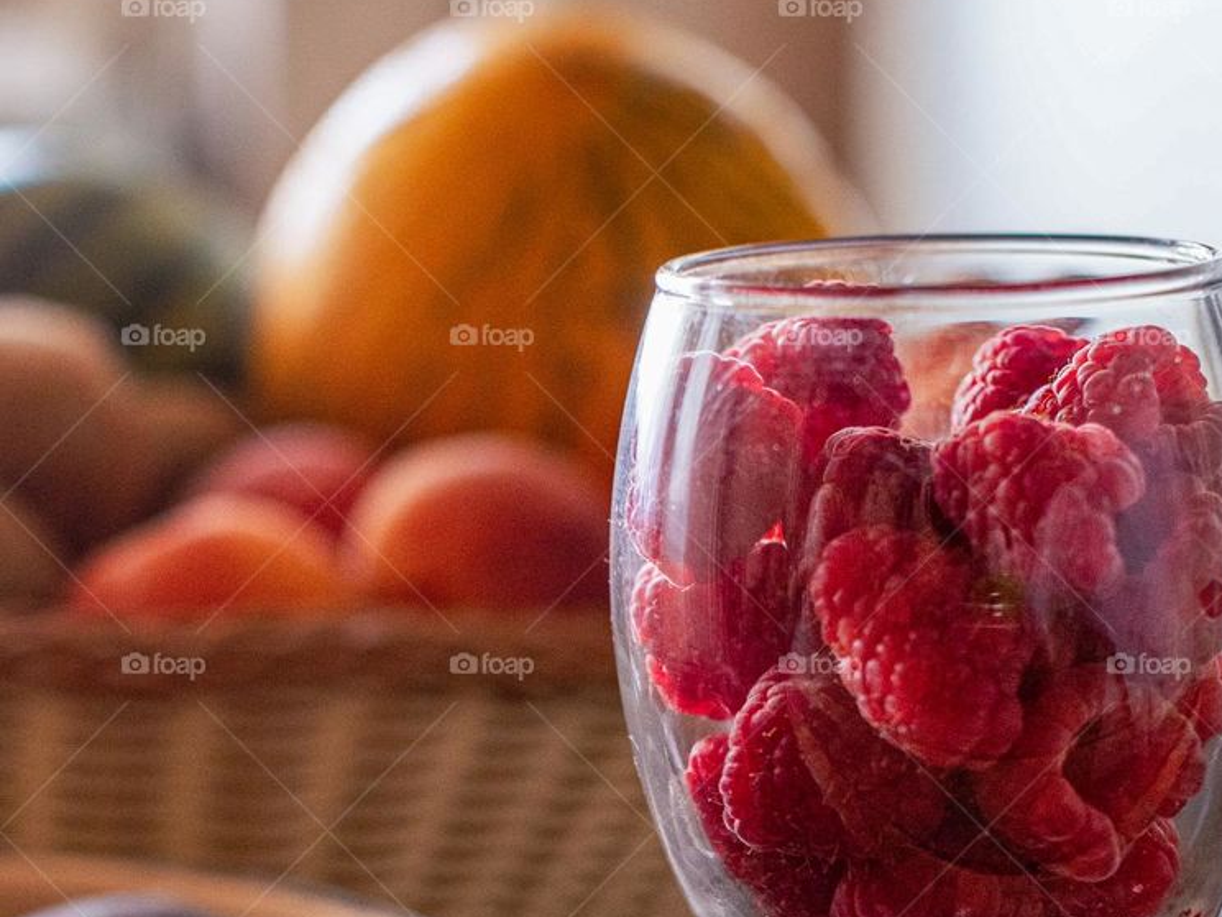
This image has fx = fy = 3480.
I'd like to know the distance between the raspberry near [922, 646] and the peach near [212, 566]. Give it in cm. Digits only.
22.9
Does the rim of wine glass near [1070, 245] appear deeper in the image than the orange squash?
no
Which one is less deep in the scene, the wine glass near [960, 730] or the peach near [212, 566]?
wine glass
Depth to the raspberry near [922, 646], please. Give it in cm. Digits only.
35.7
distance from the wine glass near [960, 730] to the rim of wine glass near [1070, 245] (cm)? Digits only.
6.8
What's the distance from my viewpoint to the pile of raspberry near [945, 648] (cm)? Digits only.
35.7
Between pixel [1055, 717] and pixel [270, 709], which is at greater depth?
pixel [270, 709]
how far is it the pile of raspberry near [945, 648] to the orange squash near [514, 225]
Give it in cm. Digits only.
33.9
